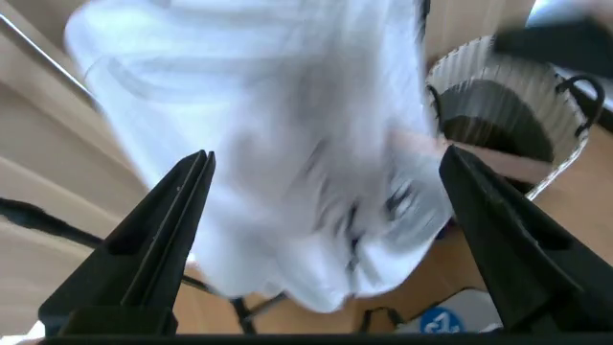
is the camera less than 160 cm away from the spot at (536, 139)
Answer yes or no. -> Yes
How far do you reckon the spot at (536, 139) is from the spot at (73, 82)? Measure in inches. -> 41.2
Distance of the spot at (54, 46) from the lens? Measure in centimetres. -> 47.2
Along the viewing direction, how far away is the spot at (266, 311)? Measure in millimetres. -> 1081
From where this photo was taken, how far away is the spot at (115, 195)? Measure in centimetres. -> 76.1
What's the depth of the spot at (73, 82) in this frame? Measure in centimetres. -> 52.8
